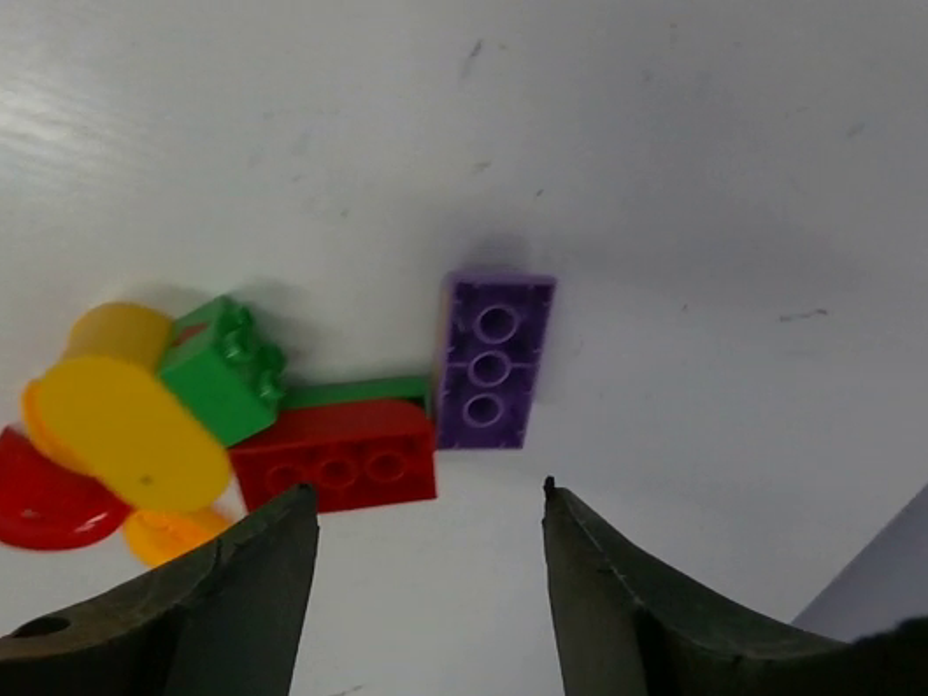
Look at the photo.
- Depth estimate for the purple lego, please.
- About 20.6 centimetres
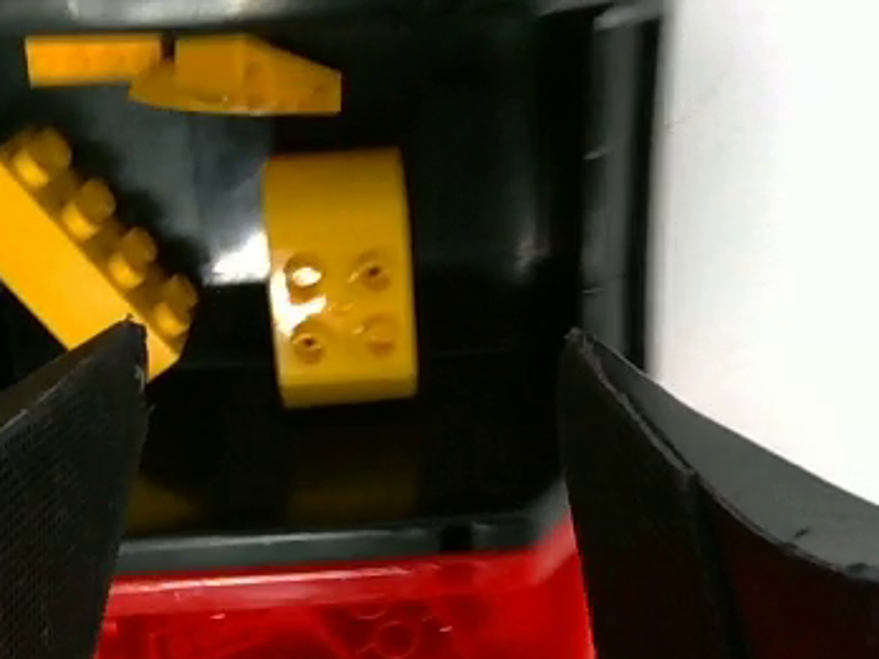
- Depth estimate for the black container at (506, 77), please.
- About 25.3 centimetres
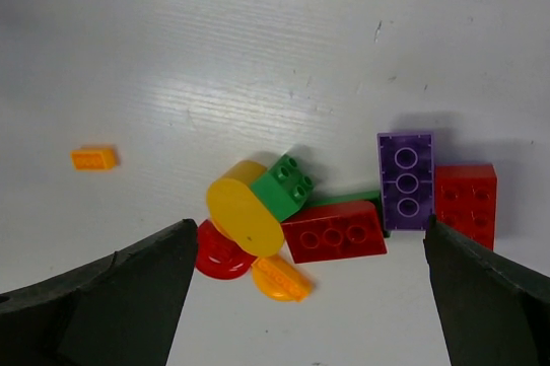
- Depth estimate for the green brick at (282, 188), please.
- About 24.9 centimetres
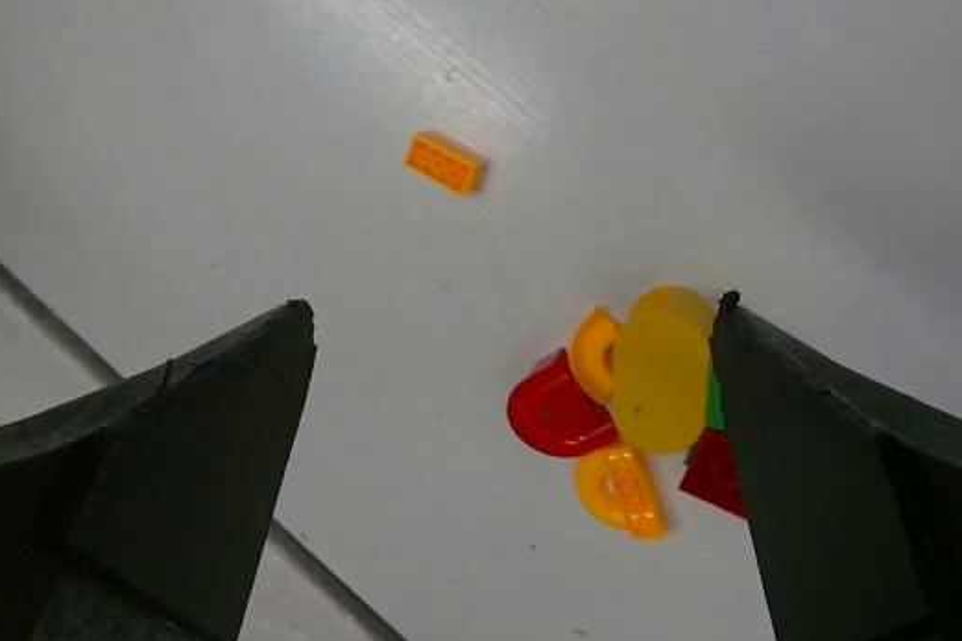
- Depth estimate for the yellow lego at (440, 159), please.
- About 32.2 centimetres
